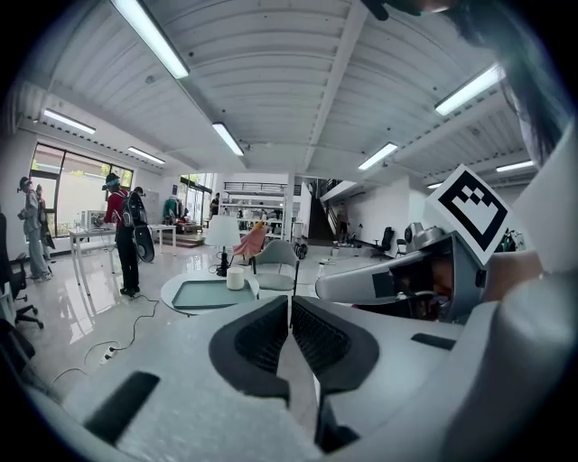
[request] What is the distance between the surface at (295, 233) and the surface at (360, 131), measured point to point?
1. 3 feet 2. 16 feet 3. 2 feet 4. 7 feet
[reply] 2
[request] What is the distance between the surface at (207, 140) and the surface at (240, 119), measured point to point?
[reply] 4 feet
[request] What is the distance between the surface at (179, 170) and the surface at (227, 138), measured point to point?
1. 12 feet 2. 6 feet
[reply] 1
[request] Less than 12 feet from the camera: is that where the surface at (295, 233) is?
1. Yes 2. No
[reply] 2
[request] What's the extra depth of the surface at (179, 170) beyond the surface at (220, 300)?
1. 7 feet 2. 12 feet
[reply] 2
